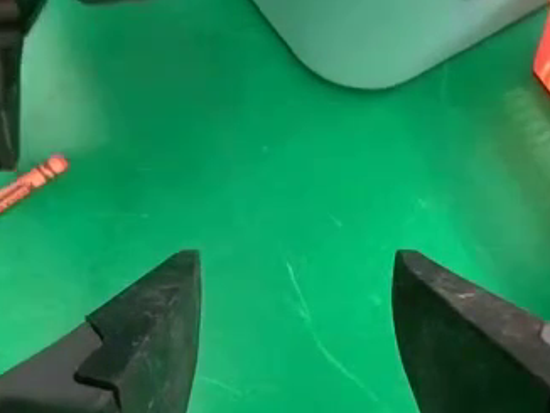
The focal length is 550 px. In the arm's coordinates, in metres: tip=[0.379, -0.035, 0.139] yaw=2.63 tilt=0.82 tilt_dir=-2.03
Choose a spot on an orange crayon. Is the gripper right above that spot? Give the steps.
Orange crayon: at (36, 177)
Spot straight below the gripper: (301, 375)
Error right in the image ≈ -0.128 m
Error up in the image ≈ 0.092 m
Image right, in the arm's axes = (cos(yaw), sin(yaw)) = (cos(2.63), sin(2.63)) = (-0.872, 0.490)
Image up, in the arm's axes = (-sin(yaw), cos(yaw)) = (-0.490, -0.872)
Move = error right × image right + error up × image up = -0.128 × (-0.872, 0.490) + 0.092 × (-0.490, -0.872) = (0.067, -0.143) m
New position = tip + move = (0.379, -0.035) + (0.067, -0.143) = (0.446, -0.178) m
Length of the move = √(0.067² + (-0.143)²) = 0.158 m
Lined up (within 0.02 m)? 0.158 ≥ 0.02, so no
